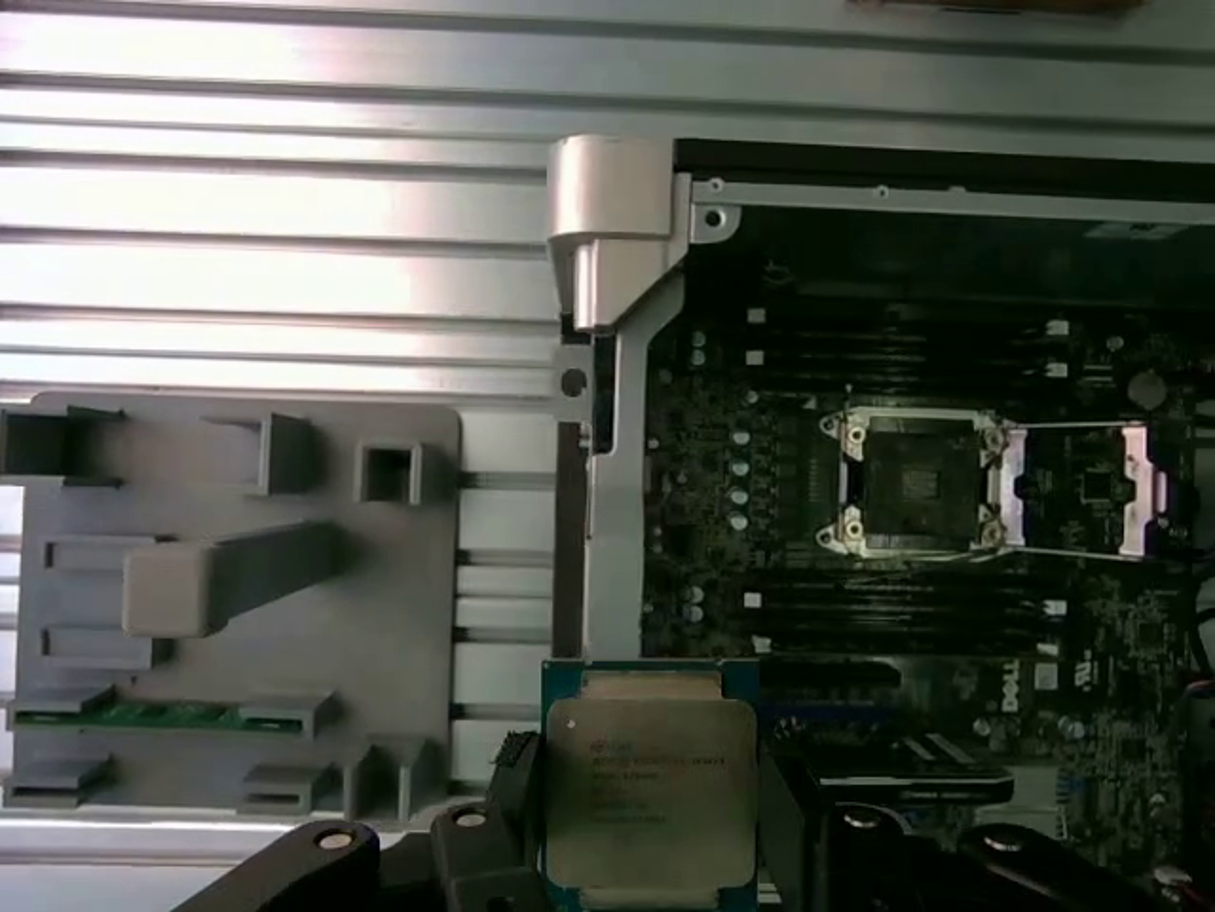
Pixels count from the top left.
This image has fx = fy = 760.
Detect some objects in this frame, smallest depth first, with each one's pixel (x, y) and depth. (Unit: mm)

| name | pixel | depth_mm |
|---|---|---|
| green RAM module | [114, 715] | 359 |
| computer chassis with motherboard | [914, 437] | 373 |

